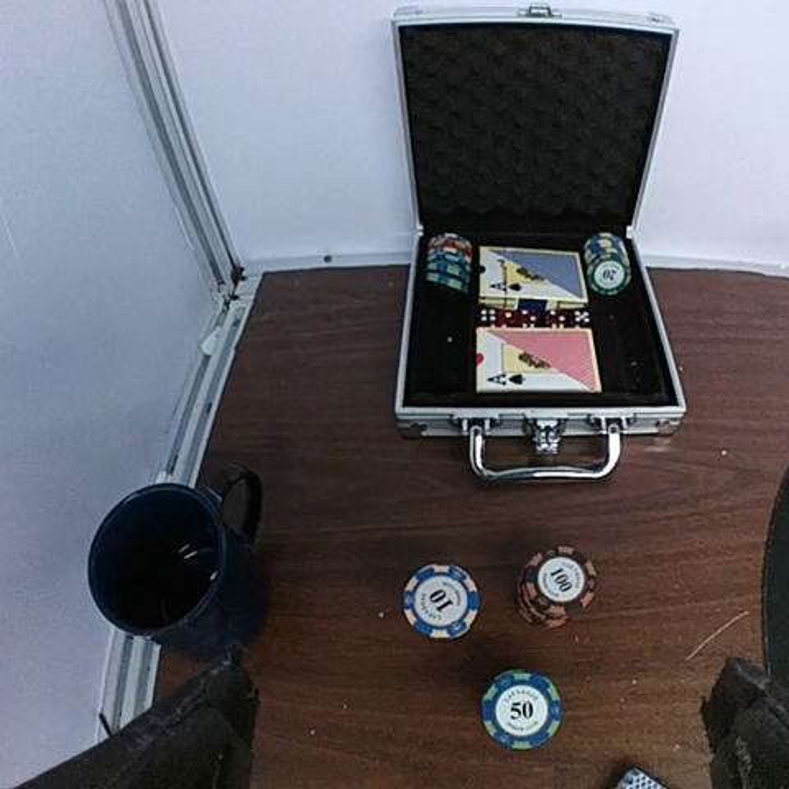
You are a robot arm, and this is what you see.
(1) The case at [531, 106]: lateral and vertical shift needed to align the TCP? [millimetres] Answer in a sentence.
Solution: For a straight-on approach to the case, shift the end effector 39 millimetres to the right and 143 millimetres up.
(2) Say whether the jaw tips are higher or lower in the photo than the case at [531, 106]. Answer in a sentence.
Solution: The jaw tips are lower in the photo.
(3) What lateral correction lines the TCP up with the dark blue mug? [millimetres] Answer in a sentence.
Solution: To line the gripper up with the dark blue mug, it needs to move 204 millimetres to the left.
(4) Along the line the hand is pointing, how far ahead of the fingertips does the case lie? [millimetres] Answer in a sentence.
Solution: The approach-axis offset between the TCP and the case is 383 millimetres.
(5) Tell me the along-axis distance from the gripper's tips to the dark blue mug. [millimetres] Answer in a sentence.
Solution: The forward distance from the fingertips along the gripper's axis to the dark blue mug is 183 millimetres.
